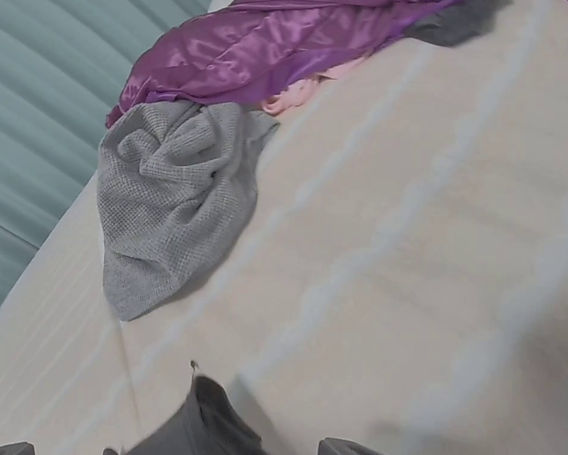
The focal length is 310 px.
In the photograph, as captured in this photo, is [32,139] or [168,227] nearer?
[168,227]

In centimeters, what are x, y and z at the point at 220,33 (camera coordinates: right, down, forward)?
(-5.2, -20.4, 30.8)

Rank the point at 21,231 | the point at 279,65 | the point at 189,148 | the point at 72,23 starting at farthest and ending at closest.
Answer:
1. the point at 21,231
2. the point at 72,23
3. the point at 279,65
4. the point at 189,148

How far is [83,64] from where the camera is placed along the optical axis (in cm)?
109.2

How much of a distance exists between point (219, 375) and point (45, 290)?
1.999 ft

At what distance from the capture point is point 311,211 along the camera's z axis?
0.215 meters

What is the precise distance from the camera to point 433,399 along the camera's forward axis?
4.34 inches

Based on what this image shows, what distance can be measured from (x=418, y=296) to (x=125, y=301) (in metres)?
0.226

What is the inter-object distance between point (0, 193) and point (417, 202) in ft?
5.335

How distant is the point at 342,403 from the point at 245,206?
0.523ft

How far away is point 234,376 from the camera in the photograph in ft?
0.529

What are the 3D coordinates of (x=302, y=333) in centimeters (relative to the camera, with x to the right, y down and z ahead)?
(1.1, 5.3, 15.9)

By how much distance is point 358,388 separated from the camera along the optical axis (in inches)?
5.01

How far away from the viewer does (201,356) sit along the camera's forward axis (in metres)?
0.183

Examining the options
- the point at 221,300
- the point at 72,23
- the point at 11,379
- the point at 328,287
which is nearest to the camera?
the point at 328,287

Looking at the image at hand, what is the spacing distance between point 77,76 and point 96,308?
4.135 ft

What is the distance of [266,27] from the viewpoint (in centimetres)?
31.0

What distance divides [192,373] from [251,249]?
9.5 centimetres

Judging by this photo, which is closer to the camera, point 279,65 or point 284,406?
point 284,406

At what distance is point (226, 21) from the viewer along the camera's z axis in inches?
12.30

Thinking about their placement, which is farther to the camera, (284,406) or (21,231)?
(21,231)

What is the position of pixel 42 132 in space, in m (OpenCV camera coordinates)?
(-1.007, -0.480, 1.091)

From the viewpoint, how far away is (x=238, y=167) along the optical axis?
271 millimetres
